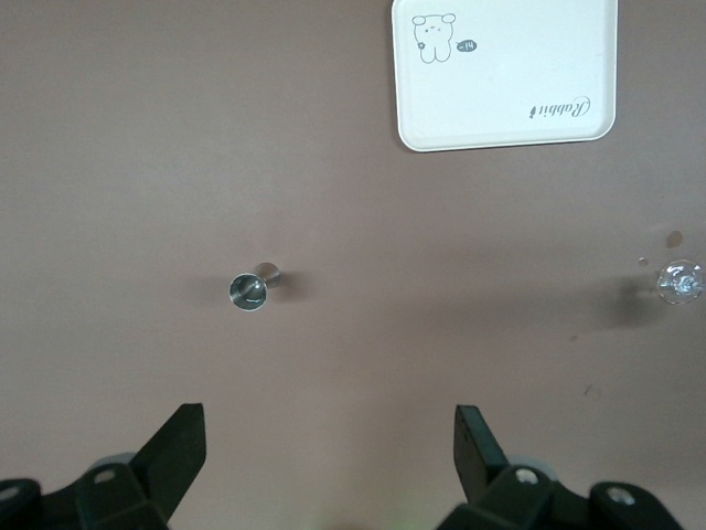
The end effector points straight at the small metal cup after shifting 12.6cm left and 0.7cm up.
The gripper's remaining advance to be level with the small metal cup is 37.5cm.
